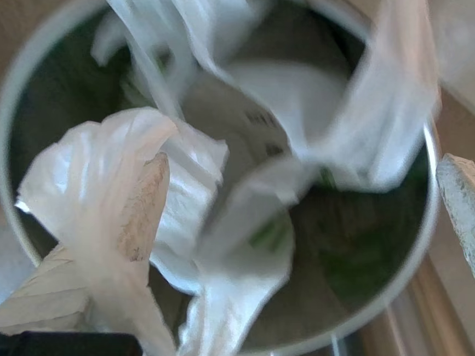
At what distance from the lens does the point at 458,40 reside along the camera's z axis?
0.398 meters

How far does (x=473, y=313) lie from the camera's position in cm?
59.7

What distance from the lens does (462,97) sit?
1.426ft

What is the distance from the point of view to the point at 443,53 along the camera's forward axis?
0.404 m

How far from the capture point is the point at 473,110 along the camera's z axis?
442 mm

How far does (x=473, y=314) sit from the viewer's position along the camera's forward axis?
0.595 metres

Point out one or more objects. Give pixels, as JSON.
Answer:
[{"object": "bag", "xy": [230, 206]}]
